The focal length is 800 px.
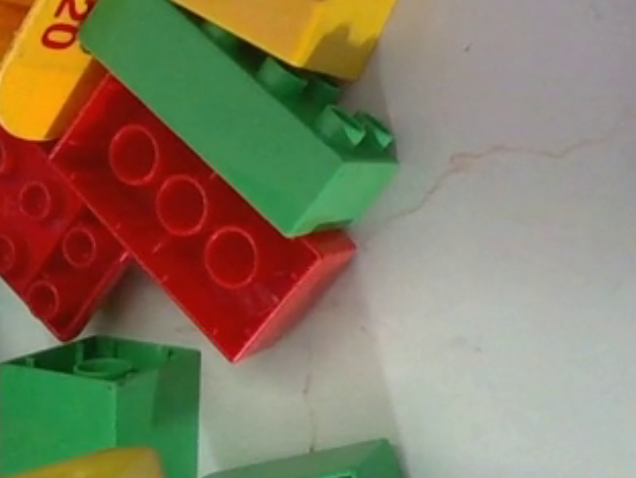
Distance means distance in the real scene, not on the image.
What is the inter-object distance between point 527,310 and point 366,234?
3.9 cm

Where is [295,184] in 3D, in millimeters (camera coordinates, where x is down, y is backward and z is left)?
(-10, -151, 4)

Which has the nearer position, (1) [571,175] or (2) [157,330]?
(1) [571,175]

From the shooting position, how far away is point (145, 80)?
16.3cm

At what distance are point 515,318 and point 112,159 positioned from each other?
0.307 ft

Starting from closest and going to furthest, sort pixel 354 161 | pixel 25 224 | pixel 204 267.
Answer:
1. pixel 354 161
2. pixel 204 267
3. pixel 25 224

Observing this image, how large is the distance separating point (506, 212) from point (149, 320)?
9.4 cm

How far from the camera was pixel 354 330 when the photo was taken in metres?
0.183

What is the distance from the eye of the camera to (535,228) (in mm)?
164

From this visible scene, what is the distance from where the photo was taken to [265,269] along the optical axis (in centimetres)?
16.7

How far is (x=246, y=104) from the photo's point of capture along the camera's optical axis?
15.4cm

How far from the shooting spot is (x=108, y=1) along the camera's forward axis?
0.165 metres

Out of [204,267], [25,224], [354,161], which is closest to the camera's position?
[354,161]

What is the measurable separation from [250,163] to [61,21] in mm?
49

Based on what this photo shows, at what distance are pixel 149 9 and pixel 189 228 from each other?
1.79 inches

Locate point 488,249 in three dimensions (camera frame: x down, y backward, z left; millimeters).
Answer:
(2, -168, -37)

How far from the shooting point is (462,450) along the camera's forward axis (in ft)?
0.574

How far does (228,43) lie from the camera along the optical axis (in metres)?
0.158

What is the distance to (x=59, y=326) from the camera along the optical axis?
7.63 inches

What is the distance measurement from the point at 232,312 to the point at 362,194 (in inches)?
1.43

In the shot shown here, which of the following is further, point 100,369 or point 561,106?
point 100,369

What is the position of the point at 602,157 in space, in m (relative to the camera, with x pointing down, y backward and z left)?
(-0.017, -0.157, -0.058)
